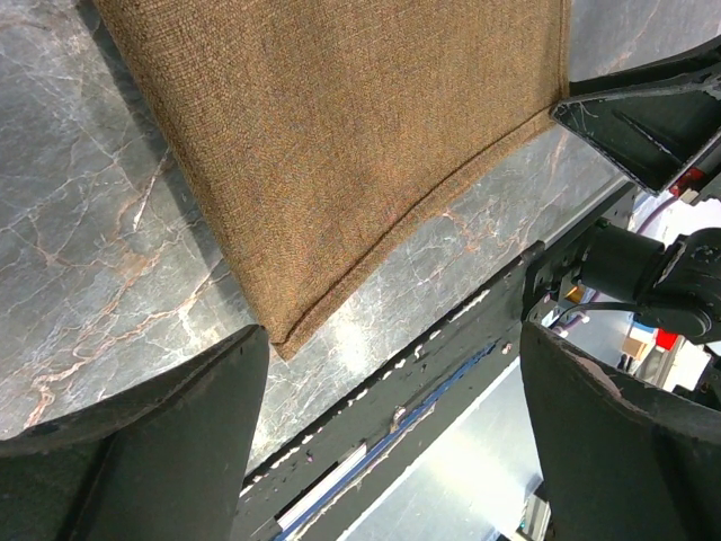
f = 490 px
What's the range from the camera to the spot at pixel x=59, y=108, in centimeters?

Roughly 13.6 cm

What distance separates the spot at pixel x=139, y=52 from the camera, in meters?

Roughly 0.134 m

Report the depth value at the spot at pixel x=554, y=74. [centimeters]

Roughly 29.6 cm

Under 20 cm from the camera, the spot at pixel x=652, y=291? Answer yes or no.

No

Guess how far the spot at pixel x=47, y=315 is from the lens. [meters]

Roughly 0.155 m

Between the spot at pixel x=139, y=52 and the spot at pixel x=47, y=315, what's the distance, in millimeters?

Roughly 83 mm

